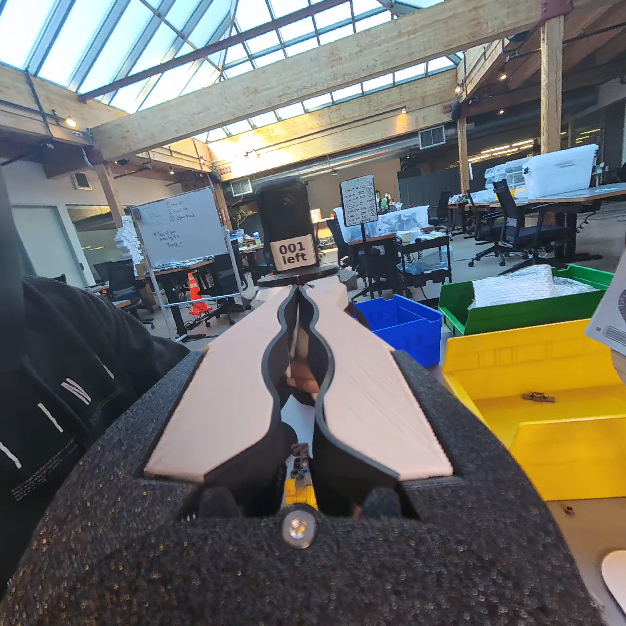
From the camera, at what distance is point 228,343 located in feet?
0.319

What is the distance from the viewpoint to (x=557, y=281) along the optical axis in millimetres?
718

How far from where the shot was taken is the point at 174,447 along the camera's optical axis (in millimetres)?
67

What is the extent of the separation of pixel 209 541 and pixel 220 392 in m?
0.036

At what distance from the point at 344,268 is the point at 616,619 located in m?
4.224

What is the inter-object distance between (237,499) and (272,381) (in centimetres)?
3.2

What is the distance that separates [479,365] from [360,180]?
211.5 cm

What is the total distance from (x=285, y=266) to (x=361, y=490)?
0.255m

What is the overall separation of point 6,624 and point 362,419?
66 mm

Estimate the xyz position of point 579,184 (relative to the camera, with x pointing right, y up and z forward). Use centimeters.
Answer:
(277.6, 134.6, 349.9)

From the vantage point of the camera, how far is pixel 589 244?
420.3 centimetres

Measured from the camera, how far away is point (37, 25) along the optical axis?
4.226 metres

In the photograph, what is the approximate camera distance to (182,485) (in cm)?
6.0

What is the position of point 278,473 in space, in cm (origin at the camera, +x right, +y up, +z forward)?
(-3.0, -13.3, 26.3)

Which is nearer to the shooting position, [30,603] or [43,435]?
[30,603]

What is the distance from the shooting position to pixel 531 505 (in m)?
0.059

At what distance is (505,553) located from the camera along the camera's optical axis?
52mm

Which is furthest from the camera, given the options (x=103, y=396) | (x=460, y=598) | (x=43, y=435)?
(x=103, y=396)

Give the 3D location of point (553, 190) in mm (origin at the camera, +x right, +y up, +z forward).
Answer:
(2568, 1321, 3588)

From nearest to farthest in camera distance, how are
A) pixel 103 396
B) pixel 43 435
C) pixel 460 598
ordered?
pixel 460 598 → pixel 43 435 → pixel 103 396

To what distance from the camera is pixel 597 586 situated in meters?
0.248

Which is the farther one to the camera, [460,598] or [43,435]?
[43,435]
